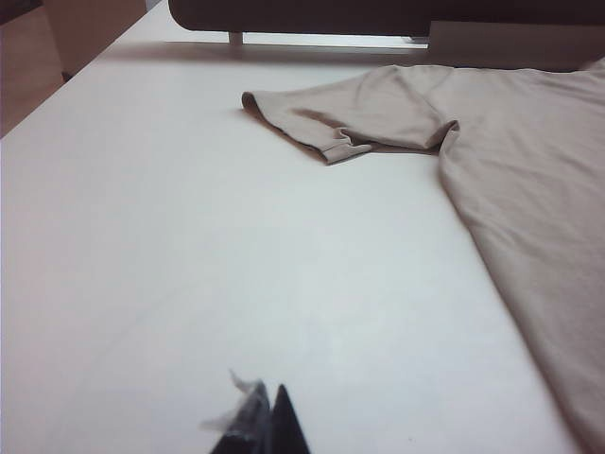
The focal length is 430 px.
With respect to the gripper tips, the lateral displacement of the sleeve is 0.04 m to the right.
The along-axis distance from the fingertips to the sleeve works out to 0.44 m.
